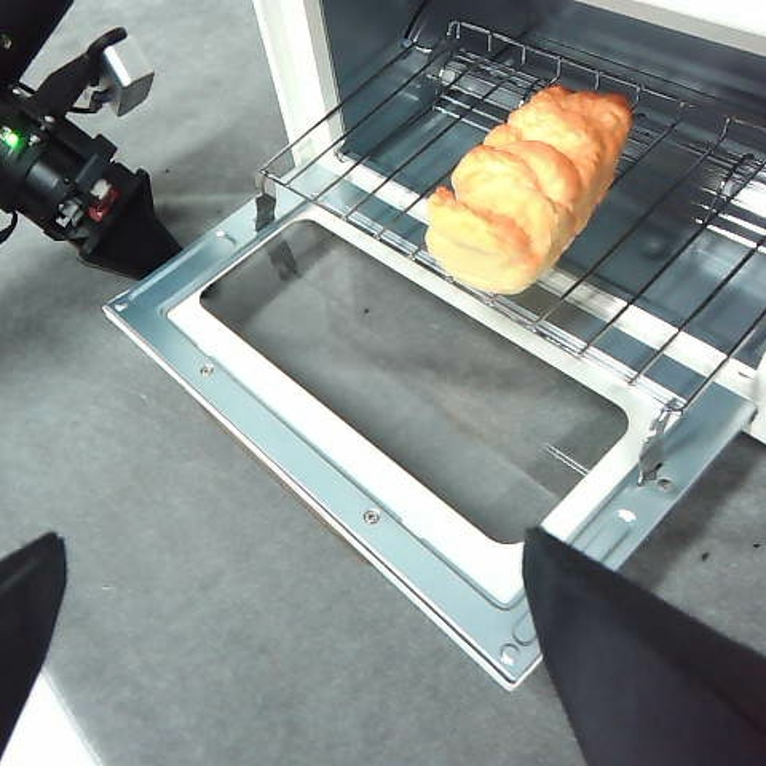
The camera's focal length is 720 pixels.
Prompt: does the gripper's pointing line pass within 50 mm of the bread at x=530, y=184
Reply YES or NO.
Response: NO

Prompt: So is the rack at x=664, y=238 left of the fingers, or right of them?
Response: Right, I think.

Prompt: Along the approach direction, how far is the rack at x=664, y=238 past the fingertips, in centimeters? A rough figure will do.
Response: Roughly 29 cm ahead of the tips.

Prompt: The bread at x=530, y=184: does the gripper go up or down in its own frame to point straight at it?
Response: The gripper should go up.

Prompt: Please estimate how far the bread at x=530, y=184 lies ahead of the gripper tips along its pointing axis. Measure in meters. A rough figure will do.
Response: 0.20 m forward.

